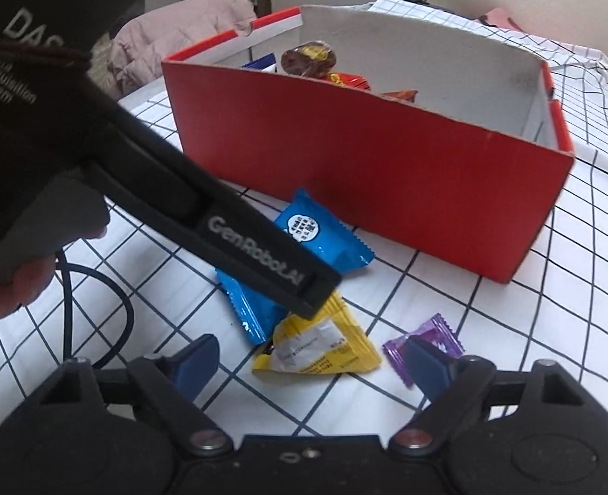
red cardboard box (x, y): (366, 182)
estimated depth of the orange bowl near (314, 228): Not visible
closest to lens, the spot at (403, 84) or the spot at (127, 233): The spot at (127, 233)
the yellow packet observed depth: 16 cm
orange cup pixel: Not in the image
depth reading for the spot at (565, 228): 24 cm
